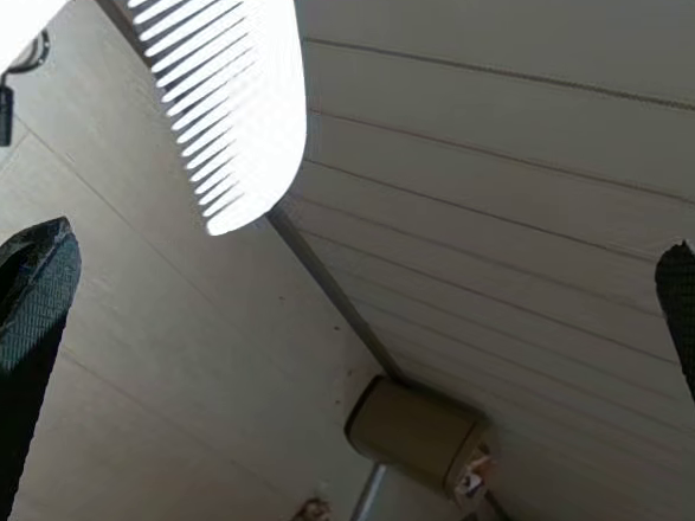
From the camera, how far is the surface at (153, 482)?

Depth: 131.8 cm.

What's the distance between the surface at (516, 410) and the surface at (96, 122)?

Approximately 99.0 cm.

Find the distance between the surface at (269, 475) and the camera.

Depth: 160.9 cm.

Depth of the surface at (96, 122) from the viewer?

It's roughly 99.0 cm from the lens.

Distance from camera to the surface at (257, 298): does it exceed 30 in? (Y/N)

Y.

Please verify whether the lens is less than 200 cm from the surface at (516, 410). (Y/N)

Y.

